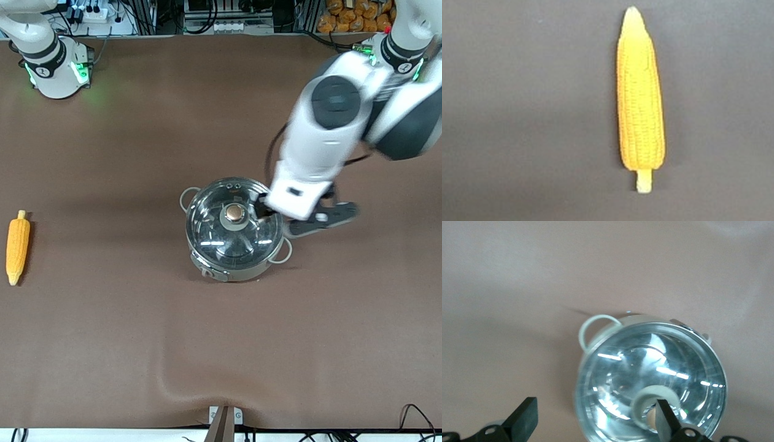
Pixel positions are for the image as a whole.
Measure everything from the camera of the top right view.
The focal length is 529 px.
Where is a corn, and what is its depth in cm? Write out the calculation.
Pixel: (638, 101)
Endpoints: (631, 7), (646, 193)
Span in pixels = sqrt((646 - 631)^2 + (193 - 7)^2) = 187 px
True span ≈ 21.0 cm
Distance from the camera = focal length * true span / span in pixels = 529 * 21.0 / 187 = 59.4 cm
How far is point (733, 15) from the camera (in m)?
0.594
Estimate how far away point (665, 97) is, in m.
0.614
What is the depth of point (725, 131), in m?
0.618
